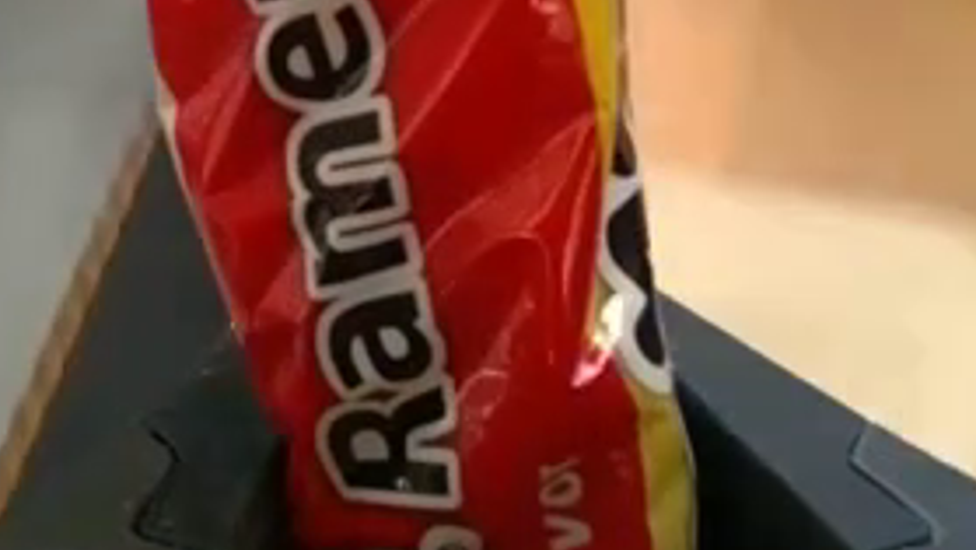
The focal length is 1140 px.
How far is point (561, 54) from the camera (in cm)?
6.9
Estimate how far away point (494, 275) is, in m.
0.069
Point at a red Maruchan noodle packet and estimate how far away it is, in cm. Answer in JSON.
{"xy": [397, 148], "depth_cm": 7.0}
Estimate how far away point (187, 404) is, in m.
0.077
